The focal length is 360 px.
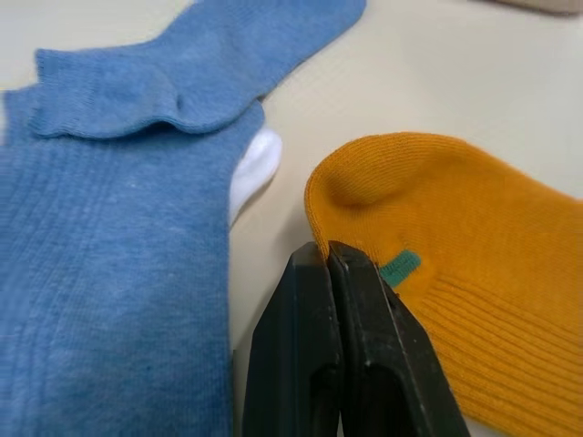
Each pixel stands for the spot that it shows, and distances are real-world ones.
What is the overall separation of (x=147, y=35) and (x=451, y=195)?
0.176 m

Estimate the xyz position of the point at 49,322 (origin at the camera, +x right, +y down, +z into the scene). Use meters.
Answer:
(-0.058, 0.025, 0.085)

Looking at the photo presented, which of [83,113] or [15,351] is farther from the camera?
[83,113]

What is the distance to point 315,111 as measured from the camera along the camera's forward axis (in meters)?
0.162

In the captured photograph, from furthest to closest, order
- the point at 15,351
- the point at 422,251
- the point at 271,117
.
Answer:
the point at 271,117 > the point at 422,251 > the point at 15,351

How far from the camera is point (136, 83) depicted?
0.138 metres

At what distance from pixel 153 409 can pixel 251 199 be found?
71mm

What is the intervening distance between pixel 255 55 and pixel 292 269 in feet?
0.452

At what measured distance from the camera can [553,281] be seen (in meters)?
0.111

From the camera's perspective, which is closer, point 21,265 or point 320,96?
point 21,265

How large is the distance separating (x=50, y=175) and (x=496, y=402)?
0.144 m

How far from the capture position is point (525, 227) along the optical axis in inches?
4.64

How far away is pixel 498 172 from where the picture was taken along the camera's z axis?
122mm

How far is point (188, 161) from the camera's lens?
0.120 meters

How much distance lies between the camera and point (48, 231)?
0.102m

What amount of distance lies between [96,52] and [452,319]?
0.169m

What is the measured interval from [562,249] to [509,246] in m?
0.019

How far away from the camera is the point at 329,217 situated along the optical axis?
10.4cm

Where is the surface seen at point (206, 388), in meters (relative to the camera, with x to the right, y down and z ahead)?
(-0.020, 0.041, 0.085)

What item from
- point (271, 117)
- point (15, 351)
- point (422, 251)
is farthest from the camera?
point (271, 117)

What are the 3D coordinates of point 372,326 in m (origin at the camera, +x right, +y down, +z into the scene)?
(0.014, 0.019, 0.062)

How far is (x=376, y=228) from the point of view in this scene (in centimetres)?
11.1
